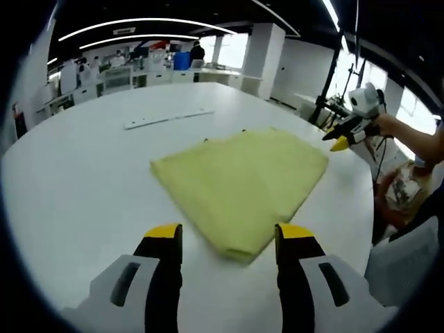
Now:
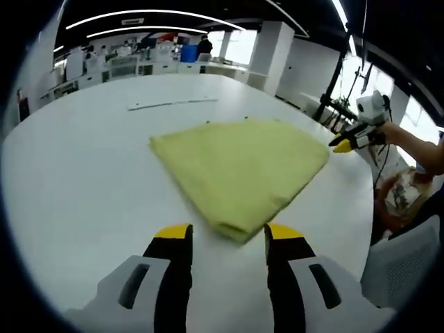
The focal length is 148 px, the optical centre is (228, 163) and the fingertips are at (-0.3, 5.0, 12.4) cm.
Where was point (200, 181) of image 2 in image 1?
[203, 204]
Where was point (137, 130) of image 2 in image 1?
[136, 152]
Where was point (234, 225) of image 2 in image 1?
[239, 249]
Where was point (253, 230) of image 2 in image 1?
[258, 250]
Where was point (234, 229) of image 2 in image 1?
[239, 252]
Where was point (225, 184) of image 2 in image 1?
[228, 206]
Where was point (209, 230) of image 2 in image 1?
[215, 254]
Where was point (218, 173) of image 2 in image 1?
[220, 196]
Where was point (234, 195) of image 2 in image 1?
[237, 218]
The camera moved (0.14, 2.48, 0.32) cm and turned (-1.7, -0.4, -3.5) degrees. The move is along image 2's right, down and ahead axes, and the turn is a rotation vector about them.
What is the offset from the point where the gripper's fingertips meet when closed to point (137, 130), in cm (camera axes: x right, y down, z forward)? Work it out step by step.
In image 1: (136, 152)
Lens distortion: too large to triangulate
Estimated depth ≈ 24.3 cm
Right of the camera ≈ -17.7 cm
Down from the camera ≈ -6.5 cm
Offset = (right, down, depth) − fingertips = (-17.7, -6.5, 24.3) − (-0.3, 5.0, 12.4) = (-17.4, -11.5, 11.9) cm
If I closed now, would that point be between the fingertips? no
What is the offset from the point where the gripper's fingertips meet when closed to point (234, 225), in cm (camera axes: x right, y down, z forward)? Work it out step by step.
In image 1: (239, 249)
Lens distortion: too large to triangulate
Estimated depth ≈ 13.3 cm
Right of the camera ≈ 0.6 cm
Down from the camera ≈ 6.0 cm
Offset = (right, down, depth) − fingertips = (0.6, 6.0, 13.3) − (-0.3, 5.0, 12.4) = (0.9, 1.0, 0.9) cm
If I closed now, would that point be between the fingertips? maybe
